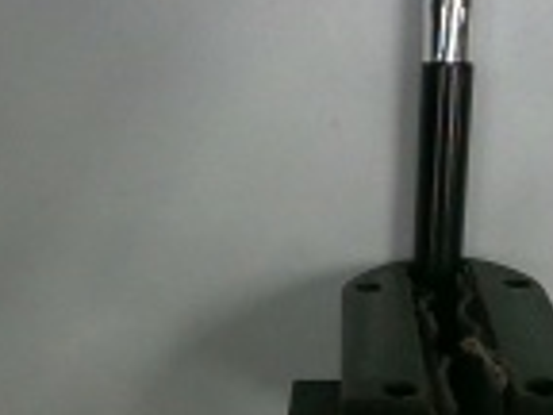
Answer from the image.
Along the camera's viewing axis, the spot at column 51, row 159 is 102 mm out.
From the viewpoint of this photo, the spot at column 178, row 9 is 98 mm away.
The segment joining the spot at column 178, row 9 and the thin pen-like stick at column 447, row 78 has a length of 31 mm.
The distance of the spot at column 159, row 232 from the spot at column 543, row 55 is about 50 mm.
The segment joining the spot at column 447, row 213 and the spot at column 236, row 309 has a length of 29 mm.
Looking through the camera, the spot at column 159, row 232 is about 103 mm away.
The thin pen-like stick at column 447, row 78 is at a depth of 97 mm.
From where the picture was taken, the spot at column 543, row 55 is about 97 mm away.
